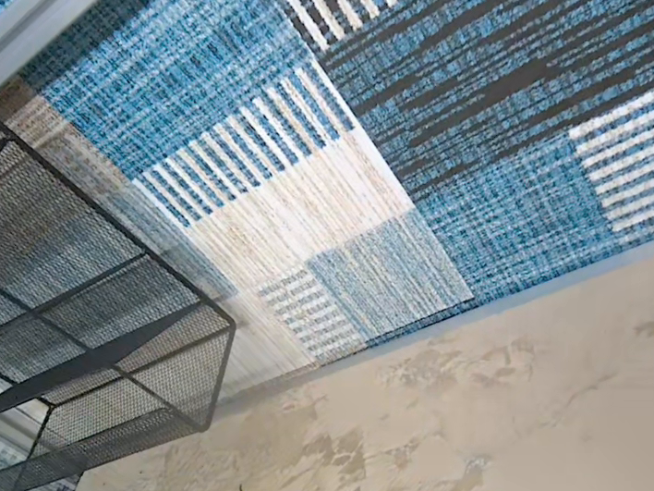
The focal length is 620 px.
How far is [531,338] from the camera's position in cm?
49.8

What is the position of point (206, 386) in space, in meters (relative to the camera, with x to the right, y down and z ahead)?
(-0.113, 0.130, 0.615)

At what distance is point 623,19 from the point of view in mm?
423

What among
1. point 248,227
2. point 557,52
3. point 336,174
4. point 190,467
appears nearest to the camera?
point 557,52

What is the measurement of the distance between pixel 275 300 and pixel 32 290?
265 mm

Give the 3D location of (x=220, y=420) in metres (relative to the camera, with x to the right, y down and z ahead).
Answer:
(-0.118, 0.190, 0.721)

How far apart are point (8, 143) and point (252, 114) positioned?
0.701ft

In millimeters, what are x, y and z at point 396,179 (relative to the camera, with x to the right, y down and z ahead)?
(63, -50, 539)

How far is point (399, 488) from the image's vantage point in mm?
485

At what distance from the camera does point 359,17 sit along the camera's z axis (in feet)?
1.528

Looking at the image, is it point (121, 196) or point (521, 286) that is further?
point (121, 196)

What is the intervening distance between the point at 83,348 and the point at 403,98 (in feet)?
1.531

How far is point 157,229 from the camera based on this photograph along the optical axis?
2.075 feet

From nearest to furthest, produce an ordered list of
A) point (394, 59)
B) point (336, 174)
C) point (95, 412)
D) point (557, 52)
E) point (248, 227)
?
point (557, 52) < point (394, 59) < point (336, 174) < point (248, 227) < point (95, 412)

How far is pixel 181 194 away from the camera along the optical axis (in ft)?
1.964

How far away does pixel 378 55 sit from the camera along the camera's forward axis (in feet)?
1.576

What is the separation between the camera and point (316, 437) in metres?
0.591

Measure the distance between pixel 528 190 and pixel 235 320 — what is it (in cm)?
33.6

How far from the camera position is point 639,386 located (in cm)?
40.6

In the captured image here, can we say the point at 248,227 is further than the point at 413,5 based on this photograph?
Yes

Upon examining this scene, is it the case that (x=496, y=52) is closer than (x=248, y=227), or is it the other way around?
(x=496, y=52)

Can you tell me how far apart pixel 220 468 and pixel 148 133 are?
1.060ft

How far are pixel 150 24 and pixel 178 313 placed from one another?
256 mm
